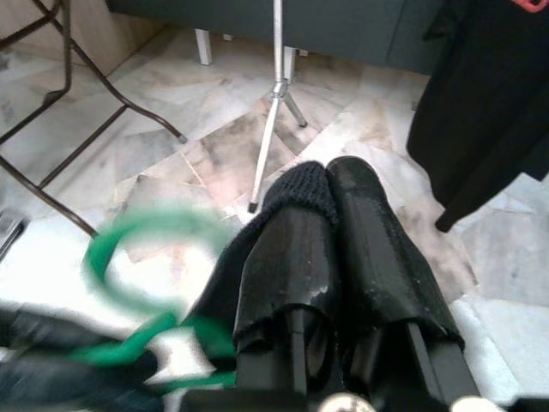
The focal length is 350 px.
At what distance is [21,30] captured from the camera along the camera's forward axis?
2.831 ft

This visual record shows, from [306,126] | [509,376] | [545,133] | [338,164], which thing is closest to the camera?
[338,164]

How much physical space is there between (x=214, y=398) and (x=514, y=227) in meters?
1.257

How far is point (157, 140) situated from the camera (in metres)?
1.249

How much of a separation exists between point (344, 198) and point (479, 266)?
3.572 ft

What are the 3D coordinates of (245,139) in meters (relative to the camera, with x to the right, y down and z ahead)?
(-0.109, -0.226, 1.264)

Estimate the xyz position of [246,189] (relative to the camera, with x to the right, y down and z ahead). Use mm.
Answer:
(-94, -39, 1126)

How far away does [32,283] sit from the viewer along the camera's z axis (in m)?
0.921

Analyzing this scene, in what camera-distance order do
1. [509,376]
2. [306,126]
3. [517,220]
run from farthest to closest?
[306,126], [517,220], [509,376]

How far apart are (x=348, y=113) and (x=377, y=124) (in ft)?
0.389

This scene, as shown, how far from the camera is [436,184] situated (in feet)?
3.368

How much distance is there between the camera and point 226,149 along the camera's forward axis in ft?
4.029

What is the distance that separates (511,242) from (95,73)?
4.621ft

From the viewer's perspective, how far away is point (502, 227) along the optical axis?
1.060m

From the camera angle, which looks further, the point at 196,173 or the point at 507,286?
the point at 196,173

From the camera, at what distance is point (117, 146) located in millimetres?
1227

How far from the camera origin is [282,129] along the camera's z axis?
130.7 centimetres

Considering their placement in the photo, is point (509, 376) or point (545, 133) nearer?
point (545, 133)

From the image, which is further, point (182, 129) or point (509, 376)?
point (182, 129)

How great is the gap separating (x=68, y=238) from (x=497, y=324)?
1.207 meters

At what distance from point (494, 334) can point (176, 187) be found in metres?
0.994

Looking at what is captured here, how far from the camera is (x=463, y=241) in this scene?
102.9cm

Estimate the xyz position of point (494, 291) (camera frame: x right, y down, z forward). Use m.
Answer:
(0.601, 0.247, 0.939)
